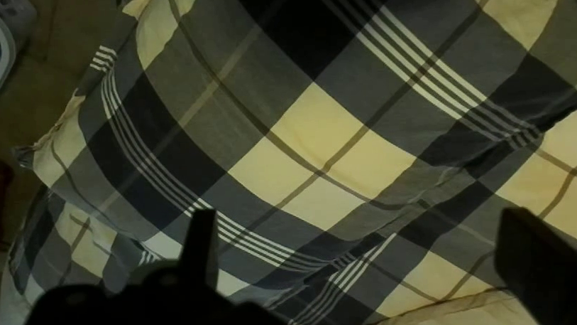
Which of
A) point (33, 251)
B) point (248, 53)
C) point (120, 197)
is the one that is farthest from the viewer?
point (33, 251)

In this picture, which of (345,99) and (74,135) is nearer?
(345,99)

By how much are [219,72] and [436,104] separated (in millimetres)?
227

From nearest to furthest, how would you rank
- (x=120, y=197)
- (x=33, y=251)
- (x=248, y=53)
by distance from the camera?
(x=248, y=53)
(x=120, y=197)
(x=33, y=251)

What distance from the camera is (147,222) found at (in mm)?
704

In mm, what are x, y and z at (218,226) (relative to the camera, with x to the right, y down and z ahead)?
(-91, 83, 674)

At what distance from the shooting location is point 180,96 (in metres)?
0.585

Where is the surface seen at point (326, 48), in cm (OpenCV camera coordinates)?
(3.6, -11.1, 51.0)

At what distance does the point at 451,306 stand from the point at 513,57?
501 mm

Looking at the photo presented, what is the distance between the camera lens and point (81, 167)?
2.292ft

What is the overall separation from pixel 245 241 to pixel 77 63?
117.7cm

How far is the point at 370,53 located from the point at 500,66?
12.3cm

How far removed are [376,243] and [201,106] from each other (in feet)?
1.335

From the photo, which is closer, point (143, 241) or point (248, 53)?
point (248, 53)

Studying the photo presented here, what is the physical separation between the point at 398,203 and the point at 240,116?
0.729ft

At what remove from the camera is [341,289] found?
911mm

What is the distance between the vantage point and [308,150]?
0.583m

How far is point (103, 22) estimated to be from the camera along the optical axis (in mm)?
1516

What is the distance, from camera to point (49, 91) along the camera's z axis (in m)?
1.680

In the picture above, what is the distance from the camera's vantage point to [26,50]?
160.4cm

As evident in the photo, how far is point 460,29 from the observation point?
48.1 centimetres

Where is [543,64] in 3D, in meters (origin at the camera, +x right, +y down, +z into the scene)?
(0.239, -0.092, 0.505)

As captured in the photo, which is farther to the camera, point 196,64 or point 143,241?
point 143,241
